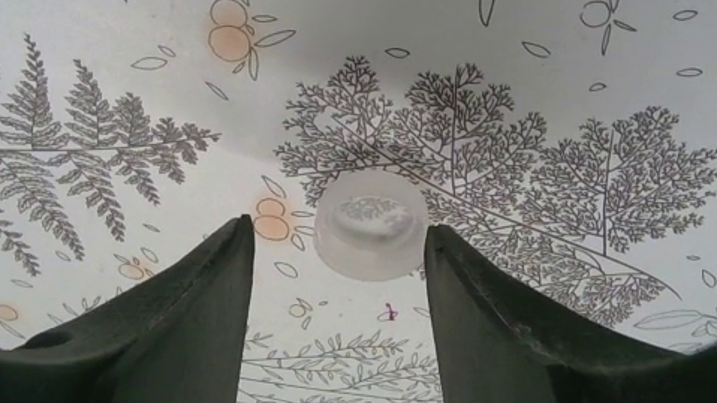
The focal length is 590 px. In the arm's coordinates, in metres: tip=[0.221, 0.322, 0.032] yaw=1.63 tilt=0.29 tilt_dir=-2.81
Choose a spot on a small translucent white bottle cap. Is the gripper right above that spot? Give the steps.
Small translucent white bottle cap: at (370, 225)
Where the gripper would land: (346, 183)
Error right in the picture ≈ 0.007 m
Error up in the picture ≈ -0.015 m
Picture right, in the arm's axes = (cos(yaw), sin(yaw)) = (cos(1.63), sin(1.63)) = (-0.059, 0.998)
Picture up, in the arm's axes = (-sin(yaw), cos(yaw)) = (-0.998, -0.059)
Move = error right · picture right + error up · picture up = 0.007 · (-0.059, 0.998) + (-0.015) · (-0.998, -0.059) = (0.015, 0.008) m
Target = tip + move = (0.221, 0.322) + (0.015, 0.008) = (0.236, 0.330) m
Length of the move = √(0.015² + 0.008²) = 0.017 m
Lined up (within 0.02 m)? 0.017 < 0.02, so yes
